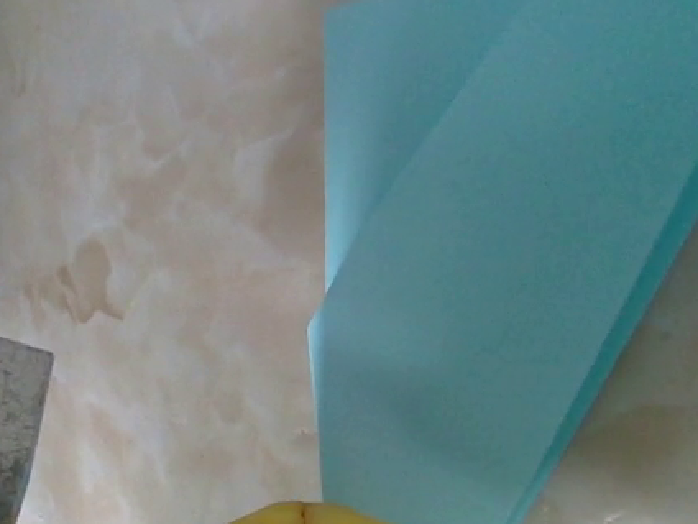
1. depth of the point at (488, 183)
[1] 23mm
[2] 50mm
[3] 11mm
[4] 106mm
4
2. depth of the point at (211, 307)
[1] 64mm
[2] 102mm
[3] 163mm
3
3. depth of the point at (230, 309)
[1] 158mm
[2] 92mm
1
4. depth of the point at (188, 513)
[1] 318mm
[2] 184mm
2
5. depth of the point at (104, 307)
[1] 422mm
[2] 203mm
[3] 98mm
2
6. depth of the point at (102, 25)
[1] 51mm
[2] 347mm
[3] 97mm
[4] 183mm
4
